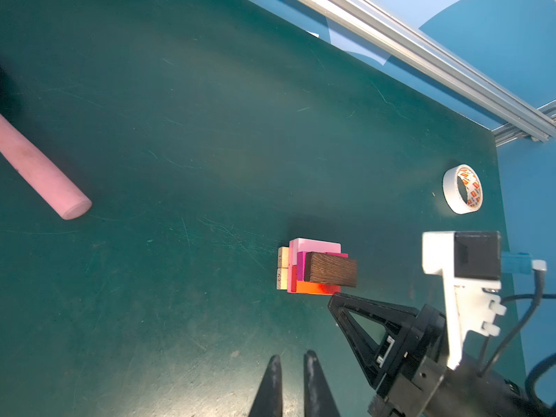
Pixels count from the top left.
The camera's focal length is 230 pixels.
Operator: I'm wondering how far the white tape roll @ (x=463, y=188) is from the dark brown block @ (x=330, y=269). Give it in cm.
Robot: 42.3 cm
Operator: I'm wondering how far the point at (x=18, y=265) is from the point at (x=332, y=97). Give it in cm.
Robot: 42.1 cm
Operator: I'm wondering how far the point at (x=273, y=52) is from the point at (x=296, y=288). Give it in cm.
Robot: 32.2 cm
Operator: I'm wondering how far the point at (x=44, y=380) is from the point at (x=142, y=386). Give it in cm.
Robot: 7.5 cm
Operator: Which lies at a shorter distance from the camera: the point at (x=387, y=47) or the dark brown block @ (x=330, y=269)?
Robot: The dark brown block @ (x=330, y=269)
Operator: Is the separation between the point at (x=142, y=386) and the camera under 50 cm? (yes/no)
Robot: Yes
